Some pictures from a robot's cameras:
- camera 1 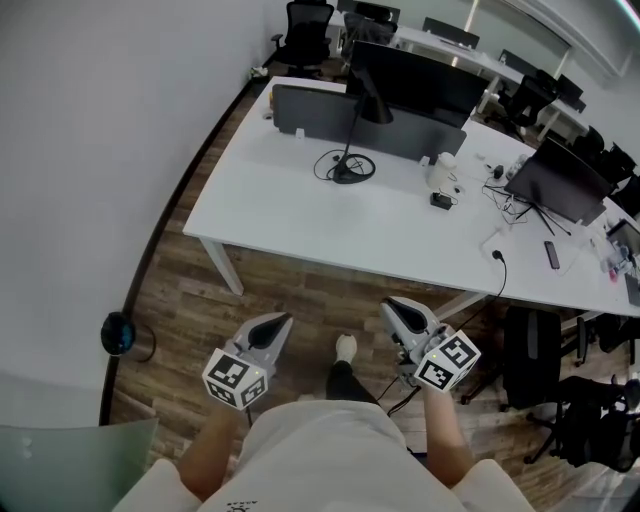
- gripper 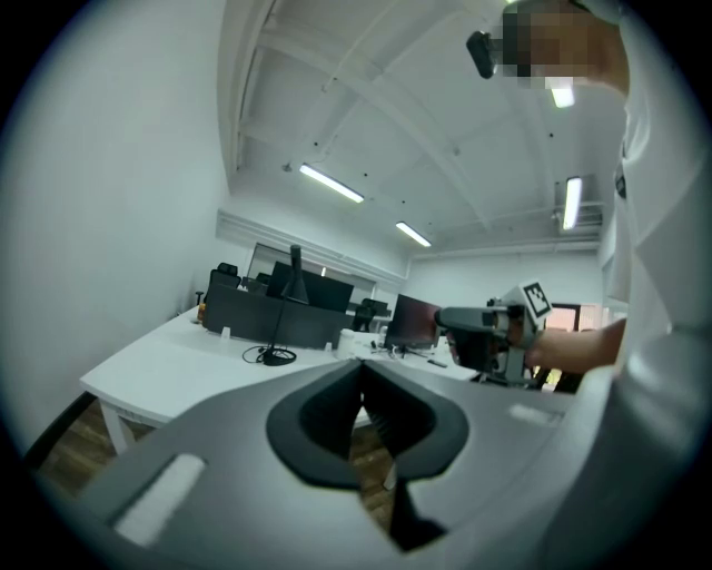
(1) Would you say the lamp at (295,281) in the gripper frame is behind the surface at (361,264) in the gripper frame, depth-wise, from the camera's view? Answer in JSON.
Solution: {"value": false}
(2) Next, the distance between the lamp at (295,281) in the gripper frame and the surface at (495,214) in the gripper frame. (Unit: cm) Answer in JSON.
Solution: {"value_cm": 421}
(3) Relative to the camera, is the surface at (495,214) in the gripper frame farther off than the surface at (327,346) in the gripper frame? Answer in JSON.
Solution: {"value": true}
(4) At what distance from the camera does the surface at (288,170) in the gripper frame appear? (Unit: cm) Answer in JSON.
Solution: {"value_cm": 244}
